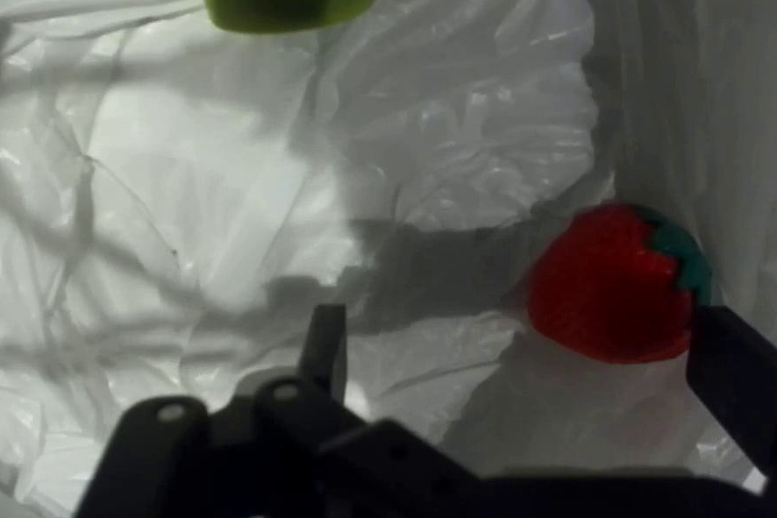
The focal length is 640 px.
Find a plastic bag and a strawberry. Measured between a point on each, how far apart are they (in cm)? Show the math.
Plastic bag: at (137, 179), depth ~ 17.2 cm
Strawberry: at (620, 273), depth ~ 16.8 cm
Offset across the image ~ 13.0 cm
Depth offset = 17.2 - 16.8 = 0.4 cm
Distance = sqrt(offset across the image**2 + depth offset**2) = sqrt(13.0**2 + 0.4**2) = 13.0 cm
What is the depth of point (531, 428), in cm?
21.4
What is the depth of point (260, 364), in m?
0.196
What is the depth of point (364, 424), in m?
0.100
